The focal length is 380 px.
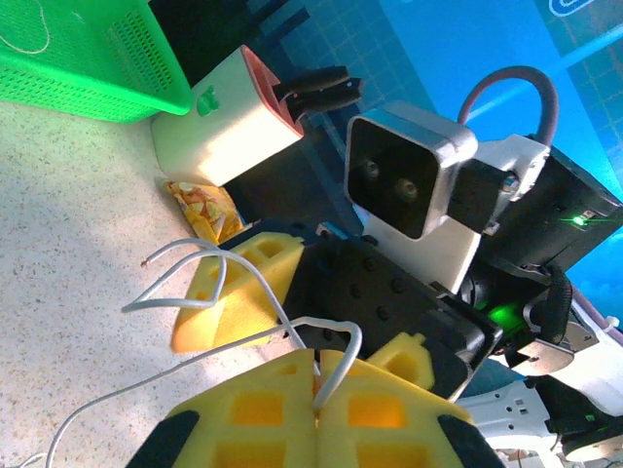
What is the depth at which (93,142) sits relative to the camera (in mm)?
491

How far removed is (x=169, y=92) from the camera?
564 mm

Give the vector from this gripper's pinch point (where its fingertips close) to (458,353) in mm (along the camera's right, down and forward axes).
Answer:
(51, 8, 40)

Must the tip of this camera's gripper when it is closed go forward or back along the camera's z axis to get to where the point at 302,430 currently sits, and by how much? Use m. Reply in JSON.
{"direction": "back", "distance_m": 0.034}

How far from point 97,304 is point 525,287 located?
388 millimetres

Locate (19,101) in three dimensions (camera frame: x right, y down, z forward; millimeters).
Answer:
(-313, -141, 402)

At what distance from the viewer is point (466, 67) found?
60.9cm

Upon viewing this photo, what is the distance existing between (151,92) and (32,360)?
1.364 feet

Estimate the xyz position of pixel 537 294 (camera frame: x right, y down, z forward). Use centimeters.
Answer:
(13.2, 3.6, 22.0)

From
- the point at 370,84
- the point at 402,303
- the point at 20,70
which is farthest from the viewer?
the point at 370,84

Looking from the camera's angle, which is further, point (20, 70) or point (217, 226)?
point (217, 226)

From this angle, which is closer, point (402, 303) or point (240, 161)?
point (402, 303)

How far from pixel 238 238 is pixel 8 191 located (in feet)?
1.077

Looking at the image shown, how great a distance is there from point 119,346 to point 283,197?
423mm

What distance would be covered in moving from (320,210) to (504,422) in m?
0.449

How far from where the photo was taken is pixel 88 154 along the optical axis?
473 mm

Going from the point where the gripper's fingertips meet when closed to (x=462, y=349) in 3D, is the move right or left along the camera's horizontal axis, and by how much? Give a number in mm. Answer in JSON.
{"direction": "right", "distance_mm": 52}

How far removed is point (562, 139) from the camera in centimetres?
60.2

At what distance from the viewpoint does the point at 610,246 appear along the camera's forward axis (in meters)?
0.629

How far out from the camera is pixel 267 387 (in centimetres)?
7.2

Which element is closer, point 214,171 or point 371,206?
point 371,206

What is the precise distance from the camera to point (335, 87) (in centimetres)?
56.0

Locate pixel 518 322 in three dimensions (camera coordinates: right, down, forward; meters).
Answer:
(0.126, 0.054, 0.229)

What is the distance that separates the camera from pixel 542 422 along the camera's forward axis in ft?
1.300

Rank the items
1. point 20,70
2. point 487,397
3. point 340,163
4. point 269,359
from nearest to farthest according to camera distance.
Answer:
1. point 20,70
2. point 487,397
3. point 269,359
4. point 340,163

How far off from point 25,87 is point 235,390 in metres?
0.446

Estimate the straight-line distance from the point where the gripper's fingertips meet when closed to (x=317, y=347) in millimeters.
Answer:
96
